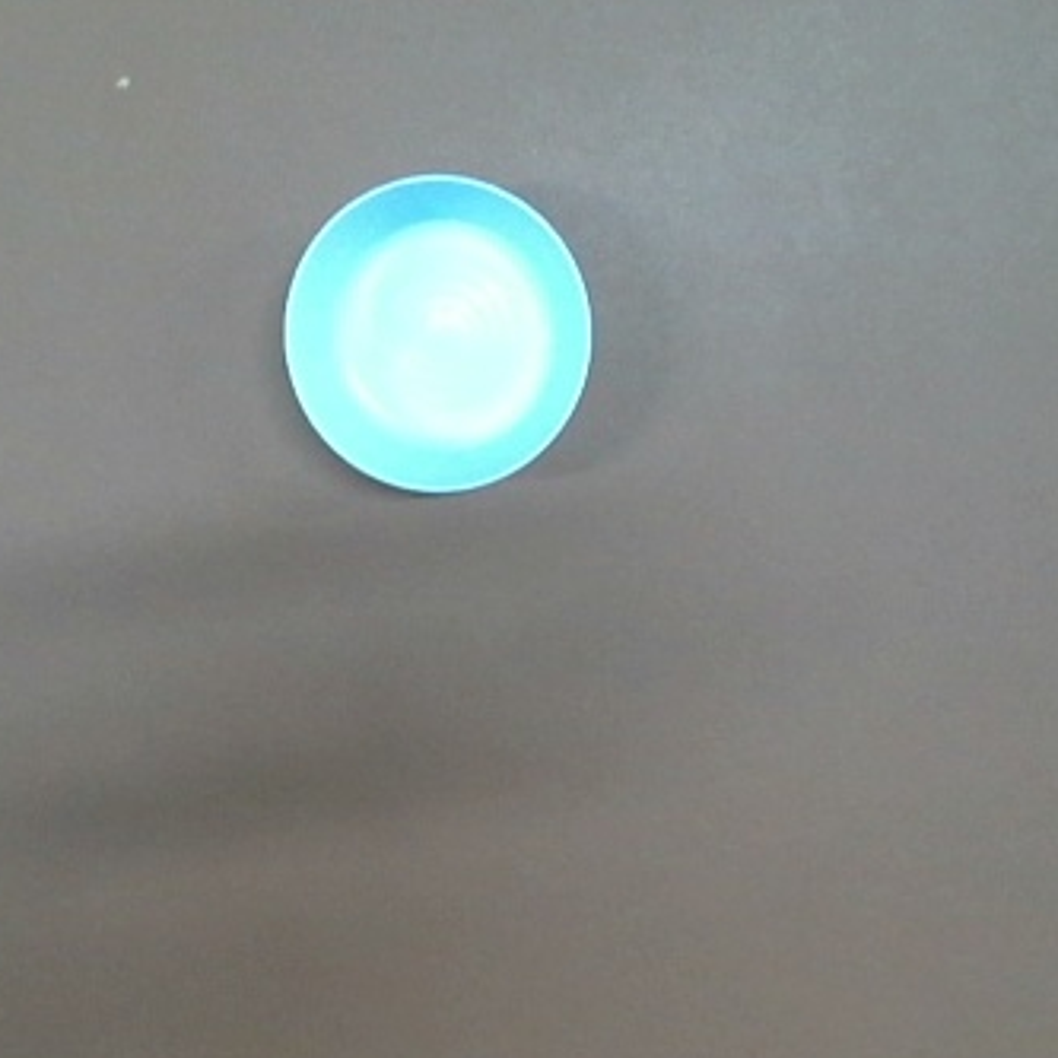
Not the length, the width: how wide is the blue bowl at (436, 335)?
In reality, the blue bowl at (436, 335) is 12.3 centimetres wide.

